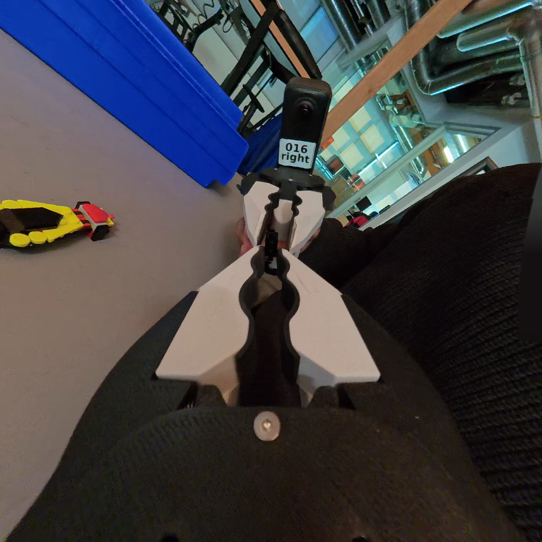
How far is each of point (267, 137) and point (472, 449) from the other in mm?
1871

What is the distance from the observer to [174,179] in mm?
324

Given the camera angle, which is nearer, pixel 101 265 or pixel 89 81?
pixel 101 265

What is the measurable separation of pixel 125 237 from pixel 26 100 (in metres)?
0.157

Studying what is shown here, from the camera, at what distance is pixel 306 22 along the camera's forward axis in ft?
16.221

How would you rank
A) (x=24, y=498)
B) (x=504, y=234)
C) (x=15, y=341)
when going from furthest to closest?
1. (x=504, y=234)
2. (x=15, y=341)
3. (x=24, y=498)

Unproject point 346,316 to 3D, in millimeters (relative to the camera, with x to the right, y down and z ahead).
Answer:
(28, 17, 84)

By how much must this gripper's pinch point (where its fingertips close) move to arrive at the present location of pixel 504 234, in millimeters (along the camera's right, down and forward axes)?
(195, -16, 37)

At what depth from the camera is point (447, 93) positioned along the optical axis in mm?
3287

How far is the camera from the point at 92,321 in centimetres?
14.7

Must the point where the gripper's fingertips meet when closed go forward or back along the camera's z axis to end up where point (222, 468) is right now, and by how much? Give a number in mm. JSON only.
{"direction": "back", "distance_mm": 109}

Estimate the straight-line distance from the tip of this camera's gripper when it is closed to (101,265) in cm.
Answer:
13.1

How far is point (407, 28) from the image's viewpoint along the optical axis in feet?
9.254

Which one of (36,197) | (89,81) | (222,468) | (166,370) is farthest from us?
(89,81)

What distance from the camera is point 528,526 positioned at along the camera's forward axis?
0.105 metres

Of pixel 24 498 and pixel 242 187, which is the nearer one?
pixel 24 498

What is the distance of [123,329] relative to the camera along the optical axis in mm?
159

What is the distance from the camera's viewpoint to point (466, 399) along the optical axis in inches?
5.76

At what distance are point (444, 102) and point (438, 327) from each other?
473.7cm

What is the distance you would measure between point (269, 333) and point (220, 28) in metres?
6.591

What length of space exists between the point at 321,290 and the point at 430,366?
0.141m

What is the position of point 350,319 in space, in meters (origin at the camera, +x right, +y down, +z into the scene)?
(0.029, 0.018, 0.083)

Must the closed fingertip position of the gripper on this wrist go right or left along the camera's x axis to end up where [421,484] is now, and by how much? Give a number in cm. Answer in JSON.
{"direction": "right", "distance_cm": 2.8}

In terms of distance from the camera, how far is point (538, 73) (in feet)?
5.858

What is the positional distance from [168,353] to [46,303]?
121 millimetres

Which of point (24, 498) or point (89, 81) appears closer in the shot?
point (24, 498)

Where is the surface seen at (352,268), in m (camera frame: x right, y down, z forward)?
(0.138, -0.005, 0.388)
